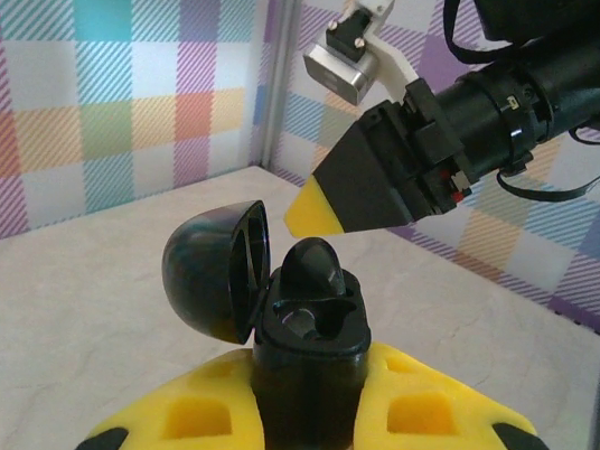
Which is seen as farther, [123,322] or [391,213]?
[123,322]

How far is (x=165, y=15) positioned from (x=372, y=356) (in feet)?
2.390

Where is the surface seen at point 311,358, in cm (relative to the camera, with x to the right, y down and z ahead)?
(0.2, 2.1, 6.8)

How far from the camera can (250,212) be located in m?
0.091

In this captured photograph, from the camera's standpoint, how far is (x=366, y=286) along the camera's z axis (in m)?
0.652

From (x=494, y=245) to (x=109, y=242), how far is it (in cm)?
64.1

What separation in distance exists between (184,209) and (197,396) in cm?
70.8

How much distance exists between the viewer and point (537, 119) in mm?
238

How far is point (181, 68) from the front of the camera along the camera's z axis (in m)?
0.748

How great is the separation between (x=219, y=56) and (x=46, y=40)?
31.5 centimetres

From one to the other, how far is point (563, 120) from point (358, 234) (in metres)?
0.553

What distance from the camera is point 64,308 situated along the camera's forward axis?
20.05 inches

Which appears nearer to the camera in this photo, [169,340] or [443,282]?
[169,340]

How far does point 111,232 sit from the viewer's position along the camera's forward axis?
65.7cm

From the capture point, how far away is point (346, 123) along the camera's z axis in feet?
2.928

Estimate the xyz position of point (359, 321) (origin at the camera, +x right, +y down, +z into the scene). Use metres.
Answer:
(0.011, 0.018, 0.081)

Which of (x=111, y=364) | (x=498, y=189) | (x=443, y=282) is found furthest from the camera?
(x=498, y=189)

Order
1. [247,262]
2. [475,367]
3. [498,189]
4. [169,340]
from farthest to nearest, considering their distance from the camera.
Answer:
[498,189], [475,367], [169,340], [247,262]

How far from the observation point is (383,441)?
0.194 feet

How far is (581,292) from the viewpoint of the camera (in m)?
0.720

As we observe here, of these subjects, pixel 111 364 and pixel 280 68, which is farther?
pixel 280 68

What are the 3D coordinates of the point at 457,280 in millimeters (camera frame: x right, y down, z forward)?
(254, 89, 709)

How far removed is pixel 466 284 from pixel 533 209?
175 millimetres
